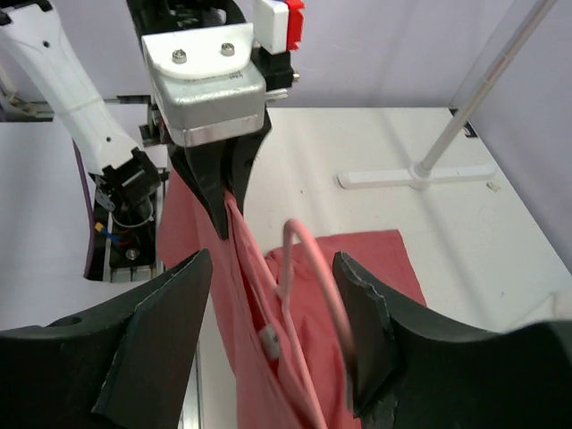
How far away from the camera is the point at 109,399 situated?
6.6cm

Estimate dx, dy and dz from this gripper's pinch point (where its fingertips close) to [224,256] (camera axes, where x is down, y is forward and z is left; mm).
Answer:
(13, 140, 45)

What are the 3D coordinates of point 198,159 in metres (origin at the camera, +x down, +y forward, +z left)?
(-0.037, 0.213, 0.053)

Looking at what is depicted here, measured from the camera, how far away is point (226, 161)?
0.230m

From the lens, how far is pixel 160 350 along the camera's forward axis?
0.090 m

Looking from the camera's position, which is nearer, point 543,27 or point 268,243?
point 268,243

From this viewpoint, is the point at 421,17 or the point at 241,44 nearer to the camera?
the point at 241,44

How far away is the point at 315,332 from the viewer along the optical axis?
0.505 m

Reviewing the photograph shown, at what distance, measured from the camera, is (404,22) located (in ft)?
2.417

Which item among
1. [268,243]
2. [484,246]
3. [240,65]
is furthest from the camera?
[484,246]

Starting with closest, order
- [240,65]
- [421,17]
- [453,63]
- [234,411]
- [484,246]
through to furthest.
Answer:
[240,65] < [234,411] < [484,246] < [421,17] < [453,63]

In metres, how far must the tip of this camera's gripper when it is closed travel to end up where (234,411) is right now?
0.400

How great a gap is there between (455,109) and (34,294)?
100.5 cm

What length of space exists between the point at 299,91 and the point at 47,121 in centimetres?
54.2

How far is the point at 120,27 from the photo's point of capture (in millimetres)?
639

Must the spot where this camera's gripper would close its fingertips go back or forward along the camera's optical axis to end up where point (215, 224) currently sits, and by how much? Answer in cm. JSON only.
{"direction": "forward", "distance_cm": 11.6}

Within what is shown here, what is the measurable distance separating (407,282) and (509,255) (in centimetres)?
24.3

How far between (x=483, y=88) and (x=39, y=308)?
74.7 centimetres

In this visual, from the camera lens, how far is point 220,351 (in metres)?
0.503

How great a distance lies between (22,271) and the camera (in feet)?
1.733

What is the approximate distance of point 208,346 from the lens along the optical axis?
1.661ft

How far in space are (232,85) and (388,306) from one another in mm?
98

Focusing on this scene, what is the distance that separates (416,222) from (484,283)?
16.1 centimetres

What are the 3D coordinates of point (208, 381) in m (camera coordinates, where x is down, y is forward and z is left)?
(0.223, 0.480, 0.107)

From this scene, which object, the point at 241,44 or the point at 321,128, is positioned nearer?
the point at 241,44

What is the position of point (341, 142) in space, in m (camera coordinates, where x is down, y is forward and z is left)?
(-0.173, 0.786, -0.125)

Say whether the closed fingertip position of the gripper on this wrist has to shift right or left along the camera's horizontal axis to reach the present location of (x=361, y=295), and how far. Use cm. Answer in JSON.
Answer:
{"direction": "right", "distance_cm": 2.8}
